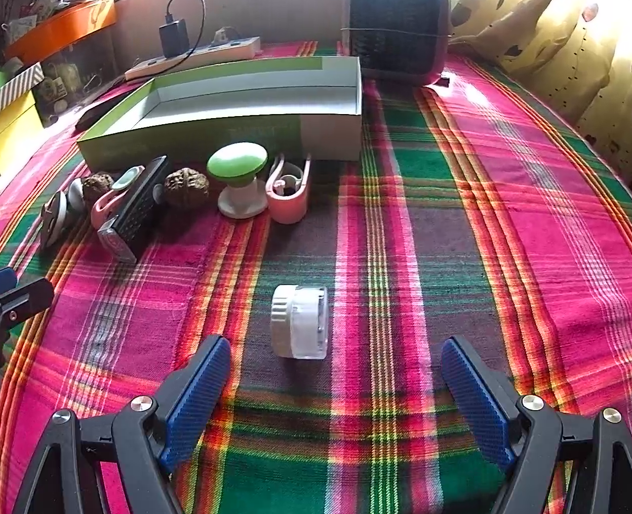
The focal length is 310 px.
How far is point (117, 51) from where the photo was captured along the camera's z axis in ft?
1.680

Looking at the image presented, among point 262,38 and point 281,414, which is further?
point 262,38

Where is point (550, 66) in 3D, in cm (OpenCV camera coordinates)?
(51.1, -42.6, 44.4)

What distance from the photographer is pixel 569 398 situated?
0.297 ft

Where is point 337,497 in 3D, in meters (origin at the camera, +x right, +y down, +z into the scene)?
(0.006, 0.081, 0.082)

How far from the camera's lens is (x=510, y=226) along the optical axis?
15.8 cm

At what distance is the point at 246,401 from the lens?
10.6 centimetres

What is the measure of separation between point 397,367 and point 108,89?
0.680 meters

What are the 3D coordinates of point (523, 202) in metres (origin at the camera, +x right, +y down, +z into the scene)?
(0.137, -0.037, 0.171)

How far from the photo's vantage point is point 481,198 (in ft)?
0.573

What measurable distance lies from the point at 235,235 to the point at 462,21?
58.2 cm

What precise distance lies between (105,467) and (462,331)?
165 millimetres

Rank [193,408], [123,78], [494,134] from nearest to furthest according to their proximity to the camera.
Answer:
[193,408], [494,134], [123,78]

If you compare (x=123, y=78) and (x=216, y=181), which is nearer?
(x=216, y=181)

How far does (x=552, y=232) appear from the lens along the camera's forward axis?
153 mm

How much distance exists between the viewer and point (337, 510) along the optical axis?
0.079 m

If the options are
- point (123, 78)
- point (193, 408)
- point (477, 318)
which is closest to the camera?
point (193, 408)

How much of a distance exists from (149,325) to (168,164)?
10.3 centimetres

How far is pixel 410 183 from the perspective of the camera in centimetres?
18.4

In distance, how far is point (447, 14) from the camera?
0.752 feet

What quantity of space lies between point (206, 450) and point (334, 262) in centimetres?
10.1

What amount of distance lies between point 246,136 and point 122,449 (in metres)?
0.185

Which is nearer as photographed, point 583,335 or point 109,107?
point 583,335
